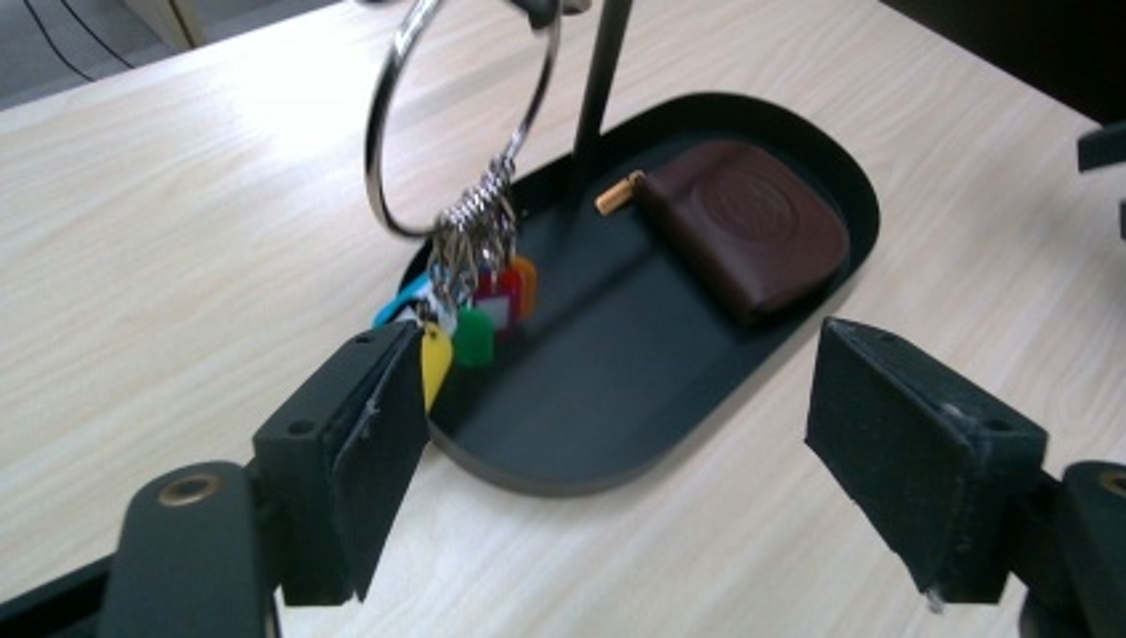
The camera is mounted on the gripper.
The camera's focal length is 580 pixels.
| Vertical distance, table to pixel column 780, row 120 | 2.4 cm |
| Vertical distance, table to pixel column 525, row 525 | 0.0 cm |
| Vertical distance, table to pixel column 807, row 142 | 1.9 cm |
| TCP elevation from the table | 15.5 cm |
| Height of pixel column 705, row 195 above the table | 3.0 cm |
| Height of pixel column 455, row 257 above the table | 8.4 cm |
